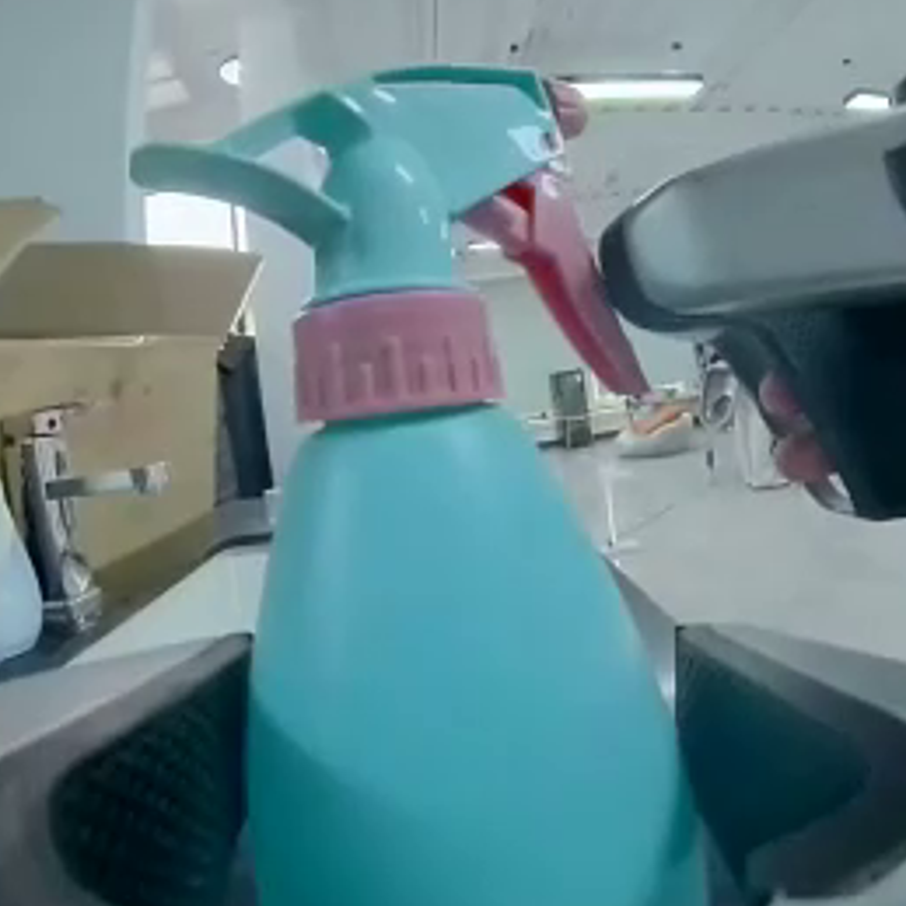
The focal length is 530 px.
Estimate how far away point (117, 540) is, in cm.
53.5
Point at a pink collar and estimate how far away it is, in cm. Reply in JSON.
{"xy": [390, 355], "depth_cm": 9.5}
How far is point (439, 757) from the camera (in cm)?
7.2
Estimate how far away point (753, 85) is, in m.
3.15
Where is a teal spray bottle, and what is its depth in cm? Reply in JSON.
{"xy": [470, 795], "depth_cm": 7.0}
